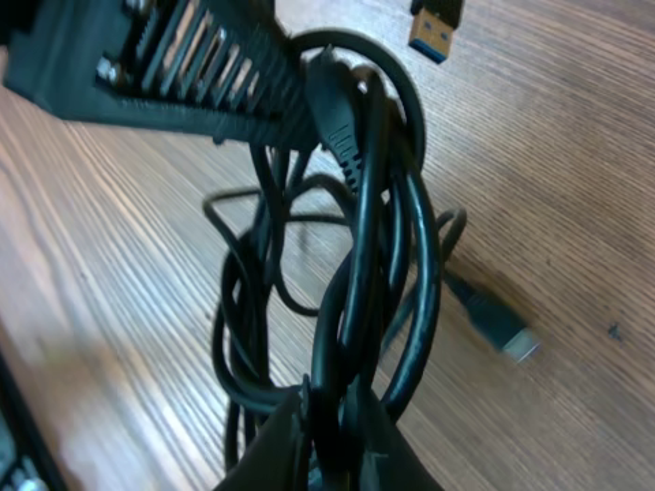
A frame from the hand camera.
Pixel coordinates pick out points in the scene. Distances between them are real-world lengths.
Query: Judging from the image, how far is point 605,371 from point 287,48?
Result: 209 mm.
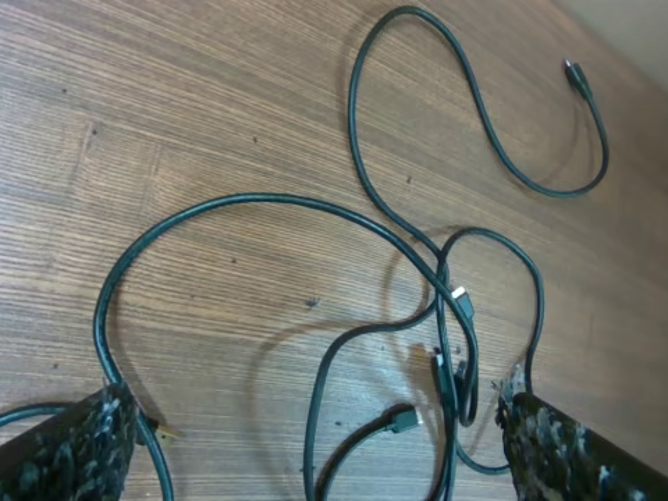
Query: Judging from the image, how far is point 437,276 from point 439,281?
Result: 5 mm.
